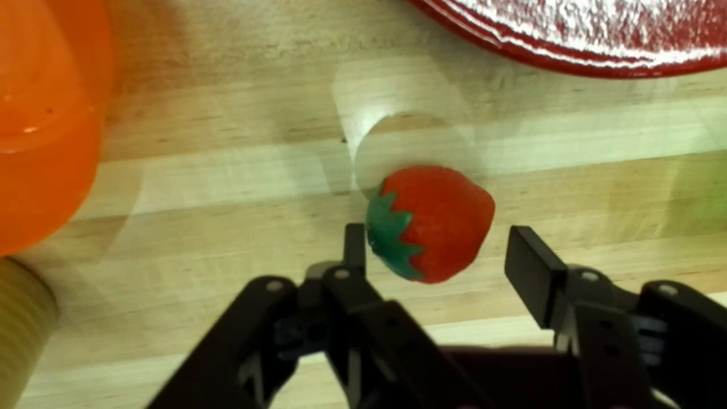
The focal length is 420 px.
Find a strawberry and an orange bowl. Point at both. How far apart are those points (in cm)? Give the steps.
Strawberry: at (431, 224), depth ≈ 14.5 cm
Orange bowl: at (51, 195), depth ≈ 12.9 cm
Offset in the image plane ≈ 12.1 cm
Depth offset = 14.5 − 12.9 = 1.6 cm
Distance = √(offset in the image plane² + depth offset²) = √(12.1² + 1.6²) = 12.2 cm
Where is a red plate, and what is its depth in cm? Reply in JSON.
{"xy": [597, 33], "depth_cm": 12.0}
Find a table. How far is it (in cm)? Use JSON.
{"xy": [227, 238], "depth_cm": 18.7}
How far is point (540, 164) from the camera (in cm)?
17.6
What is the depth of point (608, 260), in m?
0.219
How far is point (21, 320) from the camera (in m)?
0.179
